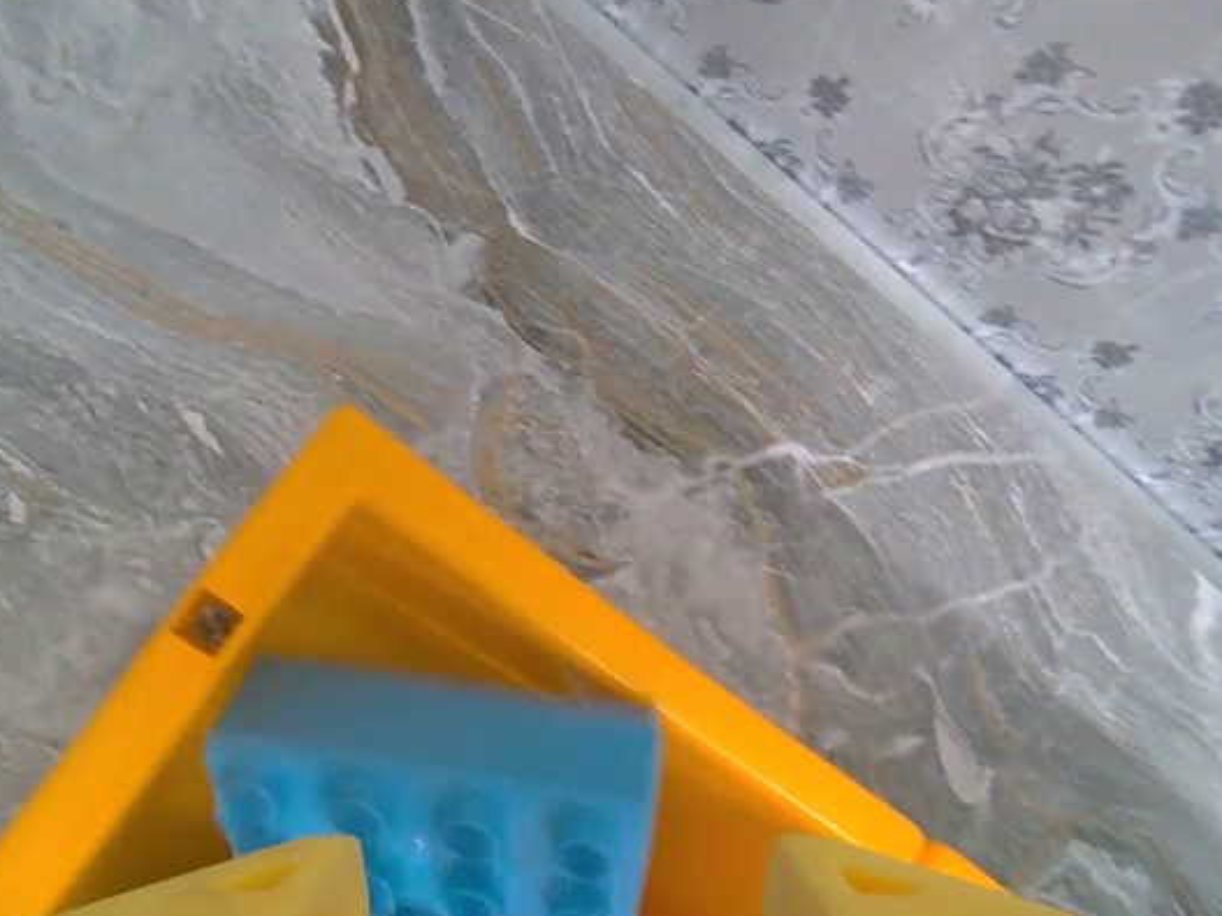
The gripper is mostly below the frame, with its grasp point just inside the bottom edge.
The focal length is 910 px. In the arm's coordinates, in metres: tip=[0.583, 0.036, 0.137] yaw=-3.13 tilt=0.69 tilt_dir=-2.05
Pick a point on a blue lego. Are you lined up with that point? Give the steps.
Blue lego: pixel (497, 808)
Going straight down, the gripper lands at: (485, 842)
Error right in the image: about 0.002 m
Error up in the image: about 0.004 m
Image right, in the arm's axes = (cos(yaw), sin(yaw)) = (cos(-3.13), sin(-3.13)) = (-1.000, -0.012)
Image up, in the arm's axes = (-sin(yaw), cos(yaw)) = (0.012, -1.000)
Move = error right * image right + error up * image up = 0.002 * (-1.000, -0.012) + 0.004 * (0.012, -1.000) = (-0.002, -0.004) m
Target = tip + move = (0.583, 0.036) + (-0.002, -0.004) = (0.581, 0.032) m
Distance to move = sqrt((-0.002)^2 + (-0.004)^2) = 0.004 m
Lined up (within 0.02 m)? 0.004 < 0.02, so yes
